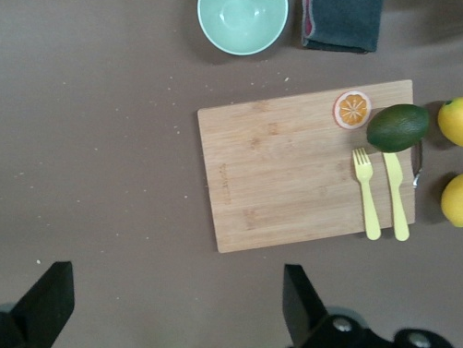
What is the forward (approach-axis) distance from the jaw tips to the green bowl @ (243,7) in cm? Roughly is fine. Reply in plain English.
The remaining forward travel before the fingers are even with the green bowl @ (243,7) is 37 cm.
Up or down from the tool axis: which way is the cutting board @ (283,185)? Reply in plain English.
To aim directly at the cutting board @ (283,185), the end effector must shift, in its own frame, down.
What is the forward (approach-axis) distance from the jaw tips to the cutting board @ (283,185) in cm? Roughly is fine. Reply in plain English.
The remaining forward travel before the fingers are even with the cutting board @ (283,185) is 40 cm.
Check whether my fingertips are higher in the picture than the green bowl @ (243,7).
No.
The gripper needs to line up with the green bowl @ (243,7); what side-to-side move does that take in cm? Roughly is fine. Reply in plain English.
The left-right offset of the green bowl @ (243,7) with respect to the end effector is 7 cm right.
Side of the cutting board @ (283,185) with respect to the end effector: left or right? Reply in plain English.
The side of the gripper that the cutting board @ (283,185) is on is the right.
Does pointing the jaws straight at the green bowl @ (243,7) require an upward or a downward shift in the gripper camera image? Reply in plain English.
In the wrist camera frame, the gripper points at the green bowl @ (243,7) by going up.
